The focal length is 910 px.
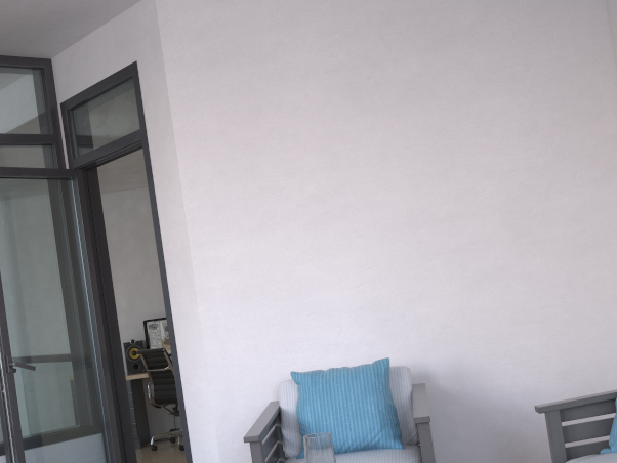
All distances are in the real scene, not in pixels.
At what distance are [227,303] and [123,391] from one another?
1284 millimetres

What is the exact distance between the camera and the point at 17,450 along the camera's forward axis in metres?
4.85

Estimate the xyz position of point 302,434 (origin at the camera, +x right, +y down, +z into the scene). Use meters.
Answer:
(-0.03, 0.96, 4.27)

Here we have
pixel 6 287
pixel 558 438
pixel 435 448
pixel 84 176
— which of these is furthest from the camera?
pixel 84 176

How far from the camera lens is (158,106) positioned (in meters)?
4.93

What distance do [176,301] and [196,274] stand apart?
0.77ft

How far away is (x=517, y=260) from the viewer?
4744 millimetres

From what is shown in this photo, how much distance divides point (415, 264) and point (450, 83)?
3.13ft

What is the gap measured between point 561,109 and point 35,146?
309 centimetres

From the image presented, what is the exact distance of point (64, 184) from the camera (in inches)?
216

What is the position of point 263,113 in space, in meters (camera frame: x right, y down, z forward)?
(-0.24, -0.62, 4.84)

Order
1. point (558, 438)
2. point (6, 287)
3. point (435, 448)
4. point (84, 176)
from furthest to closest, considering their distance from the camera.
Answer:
point (84, 176), point (6, 287), point (435, 448), point (558, 438)

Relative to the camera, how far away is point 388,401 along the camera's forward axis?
4.27 metres

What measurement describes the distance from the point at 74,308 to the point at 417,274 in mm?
2088

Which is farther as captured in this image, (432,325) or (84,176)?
(84,176)

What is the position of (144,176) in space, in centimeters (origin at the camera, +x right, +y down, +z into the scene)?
(-164, -55, 901)

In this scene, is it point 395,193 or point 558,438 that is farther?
point 395,193

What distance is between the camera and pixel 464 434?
4.69 meters

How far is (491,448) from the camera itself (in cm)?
468

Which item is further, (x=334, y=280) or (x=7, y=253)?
(x=7, y=253)

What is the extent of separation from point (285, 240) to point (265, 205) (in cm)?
21

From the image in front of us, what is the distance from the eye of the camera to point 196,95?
485 cm

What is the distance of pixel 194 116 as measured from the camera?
485cm
